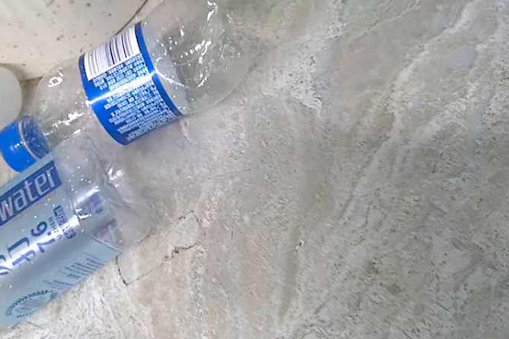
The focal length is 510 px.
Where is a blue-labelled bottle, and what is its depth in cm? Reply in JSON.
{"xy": [128, 78], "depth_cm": 27.6}
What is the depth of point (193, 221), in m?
0.29
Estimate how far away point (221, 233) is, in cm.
28.5
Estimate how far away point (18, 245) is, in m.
0.26
